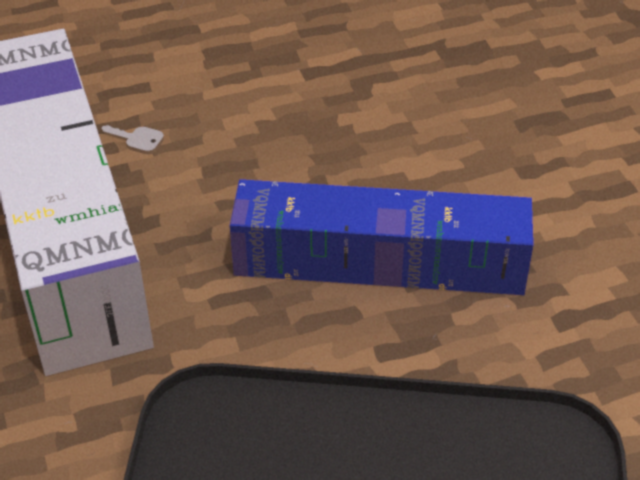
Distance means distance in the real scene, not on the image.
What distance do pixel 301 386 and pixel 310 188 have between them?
124 millimetres

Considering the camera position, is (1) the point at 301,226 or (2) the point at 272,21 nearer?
(1) the point at 301,226

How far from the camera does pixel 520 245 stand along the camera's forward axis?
2.272ft

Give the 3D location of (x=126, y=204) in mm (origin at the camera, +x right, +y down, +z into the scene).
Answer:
(-126, -23, 780)

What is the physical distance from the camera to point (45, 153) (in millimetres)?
702

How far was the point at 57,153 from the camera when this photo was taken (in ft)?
2.304

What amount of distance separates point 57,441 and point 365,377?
0.172m

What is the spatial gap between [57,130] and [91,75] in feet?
0.543

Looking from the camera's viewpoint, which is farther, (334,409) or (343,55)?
(343,55)

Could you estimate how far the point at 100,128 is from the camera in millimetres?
832

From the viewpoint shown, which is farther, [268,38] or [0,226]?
[268,38]

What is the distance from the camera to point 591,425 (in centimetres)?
65.5

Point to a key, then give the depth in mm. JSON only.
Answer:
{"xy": [138, 138], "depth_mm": 819}

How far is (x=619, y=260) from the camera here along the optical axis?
0.744 meters

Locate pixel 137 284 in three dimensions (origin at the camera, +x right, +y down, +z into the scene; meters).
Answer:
(-0.100, 0.024, 0.655)

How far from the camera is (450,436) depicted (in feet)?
2.134

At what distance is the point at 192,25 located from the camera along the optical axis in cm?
91.4

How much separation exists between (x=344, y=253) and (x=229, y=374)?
0.100m
